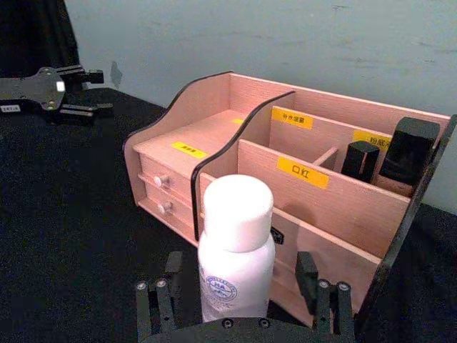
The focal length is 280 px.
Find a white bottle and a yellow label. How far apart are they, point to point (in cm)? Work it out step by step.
White bottle: at (237, 244), depth ≈ 13.6 cm
Yellow label: at (318, 179), depth ≈ 24.2 cm
Difference across the image ≈ 7.9 cm
Depth difference = 24.2 - 13.6 = 10.6 cm
Total distance = sqrt(difference across the image^2 + depth difference^2) = sqrt(7.9^2 + 10.6^2) = 13.2 cm
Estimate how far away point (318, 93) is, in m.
0.329
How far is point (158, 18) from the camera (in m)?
0.586
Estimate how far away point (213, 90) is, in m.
0.392
